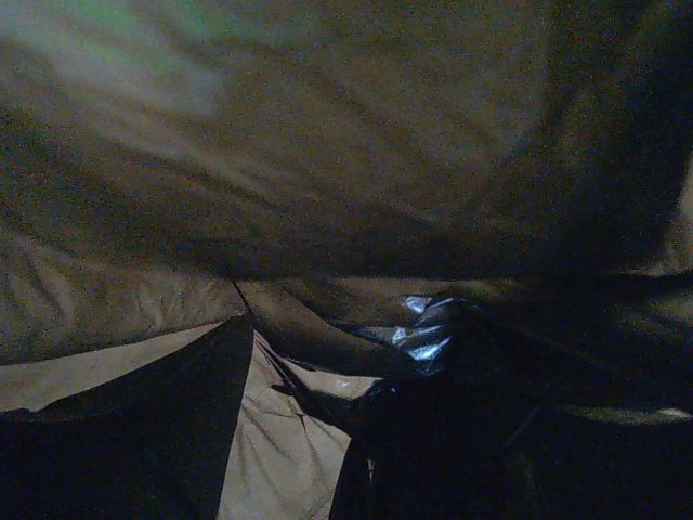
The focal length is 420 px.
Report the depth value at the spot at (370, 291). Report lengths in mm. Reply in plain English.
The estimated depth of the spot at (370, 291) from the camera is 193 millimetres.
